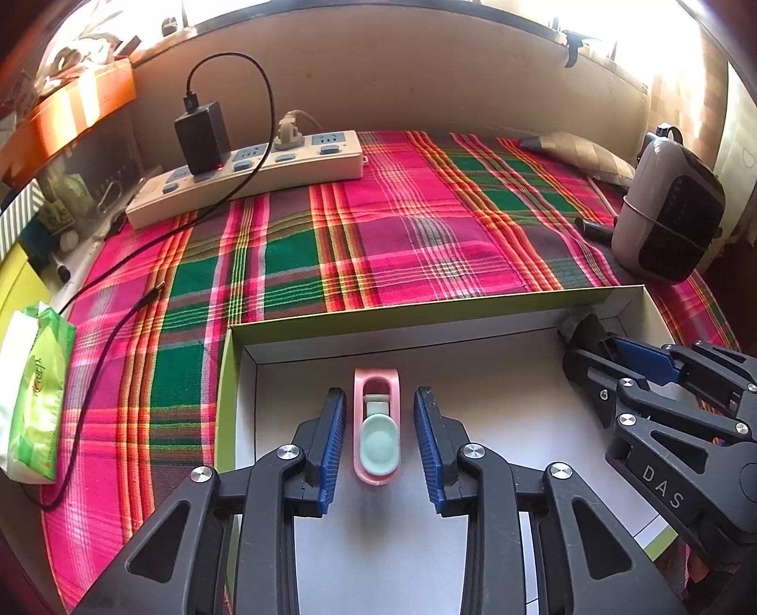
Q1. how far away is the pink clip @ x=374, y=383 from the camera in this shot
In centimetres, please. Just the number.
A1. 11.3

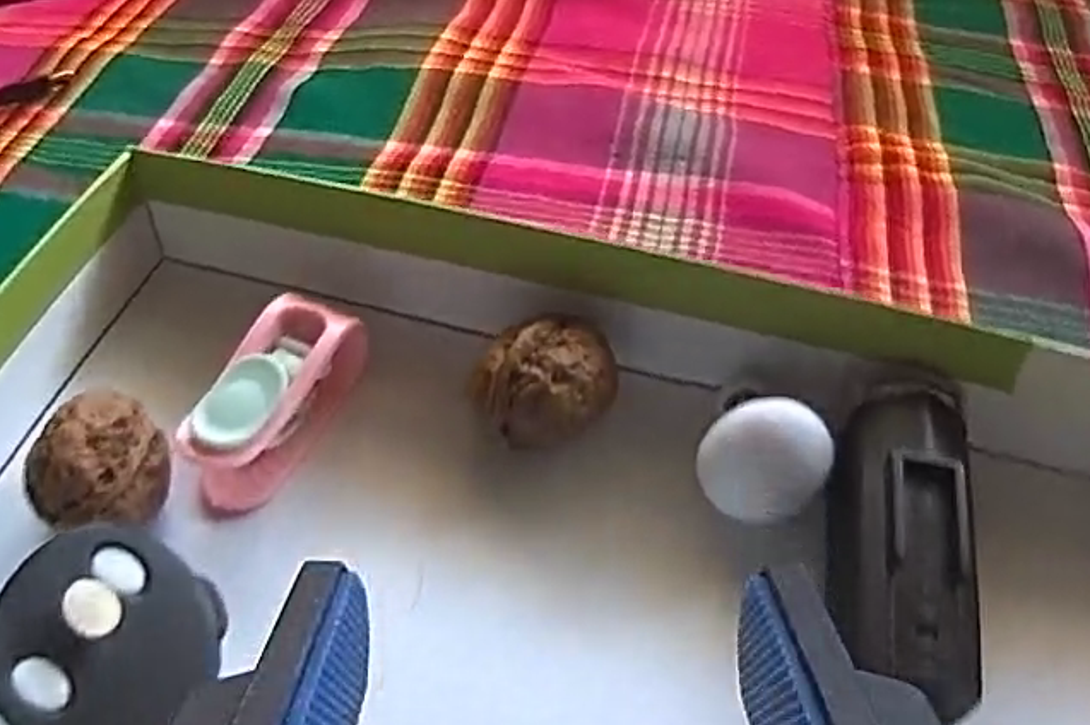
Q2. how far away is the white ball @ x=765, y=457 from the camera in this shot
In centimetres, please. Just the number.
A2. 18.7

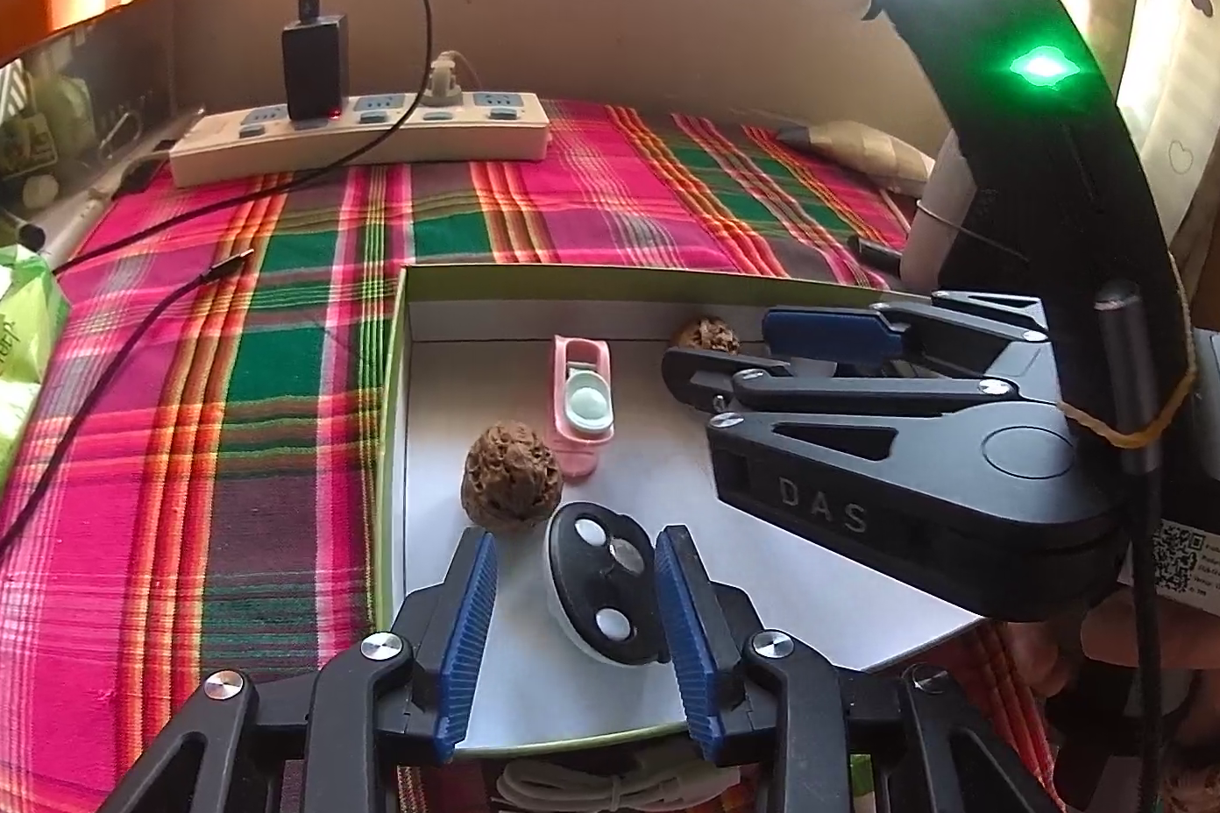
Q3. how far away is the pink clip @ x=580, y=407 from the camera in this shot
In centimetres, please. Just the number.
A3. 15.6

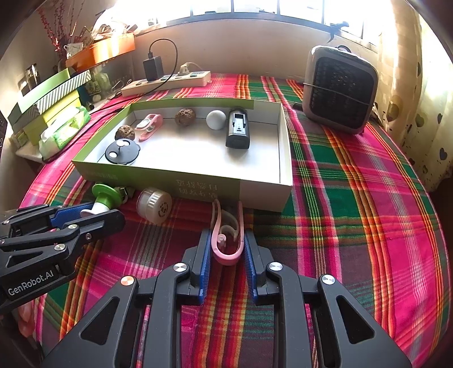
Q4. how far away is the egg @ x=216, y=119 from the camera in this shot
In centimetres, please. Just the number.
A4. 20.5

